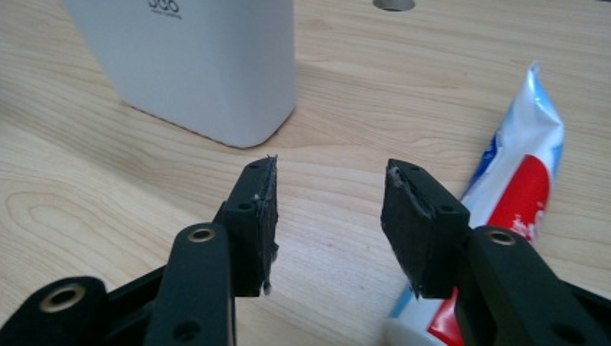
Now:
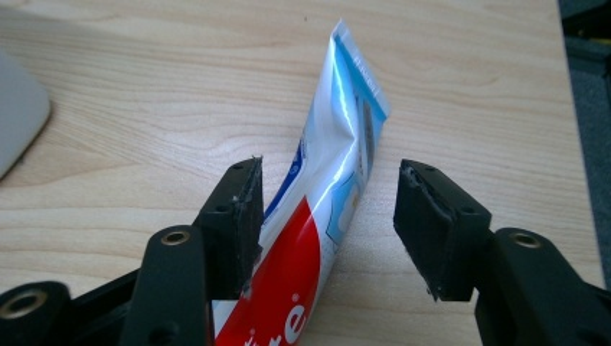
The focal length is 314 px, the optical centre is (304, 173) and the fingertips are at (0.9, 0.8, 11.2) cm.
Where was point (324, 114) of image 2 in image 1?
[525, 112]
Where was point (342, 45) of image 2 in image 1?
[534, 74]
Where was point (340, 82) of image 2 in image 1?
[540, 92]
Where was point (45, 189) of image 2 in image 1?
[295, 151]
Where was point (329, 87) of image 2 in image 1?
[531, 94]
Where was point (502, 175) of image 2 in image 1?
out of view
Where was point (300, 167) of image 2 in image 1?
[496, 152]
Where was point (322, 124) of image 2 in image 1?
[521, 120]
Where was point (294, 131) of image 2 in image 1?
[472, 140]
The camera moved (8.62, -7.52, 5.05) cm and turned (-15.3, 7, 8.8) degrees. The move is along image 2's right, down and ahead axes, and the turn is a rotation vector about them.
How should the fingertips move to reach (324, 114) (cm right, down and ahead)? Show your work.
Match in image 1: (525, 112)
Lens distortion: small
Corrected for the turn = (525, 112) rotated by (15.3, -7, -8.8) degrees = (473, -6)
Shift in x = 473 − 324 = 149 px
Pixels from centre = 473 − 304 = 169 px
Depth = (focal length × move right − pixels from centre × move ahead) / shift = (314 × 8.62 − 169 × 5.05) / 149 = (2706.68 − 853.45) / 149 = 1853.23 / 149 = 12.4 cm
Right of the camera = (x − centre x) × depth / focal length = (324 − 304) × 12.4 / 314 = 0.8 cm
Down from the camera = (y − centre y) × depth / focal length = (114 − 173) × 12.4 / 314 = -2.3 cm
From the fingertips = (right, down, depth) − fingertips = (0.8, -2.3, 12.4) − (0.9, 0.8, 11.2) = (-0.1, -3.1, 1.2) cm
Between the fingers? no
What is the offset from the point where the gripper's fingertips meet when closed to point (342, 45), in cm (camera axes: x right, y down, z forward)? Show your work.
Match in image 1: (534, 74)
Lens distortion: small
Corrected for the turn = (534, 74) rotated by (15.3, -7, -8.8) degrees = (482, -52)
Shift in x = 482 − 342 = 140 px
Pixels from centre = 482 − 304 = 178 px
Depth = (focal length × move right − pixels from centre × move ahead) / shift = (314 × 8.62 − 178 × 5.05) / 140 = (2706.68 − 898.9) / 140 = 1807.78 / 140 = 12.9 cm
Right of the camera = (x − centre x) × depth / focal length = (342 − 304) × 12.9 / 314 = 1.6 cm
Down from the camera = (y − centre y) × depth / focal length = (45 − 173) × 12.9 / 314 = -5.3 cm
From the fingertips = (right, down, depth) − fingertips = (1.6, -5.3, 12.9) − (0.9, 0.8, 11.2) = (0.7, -6.1, 1.7) cm
Between the fingers? no
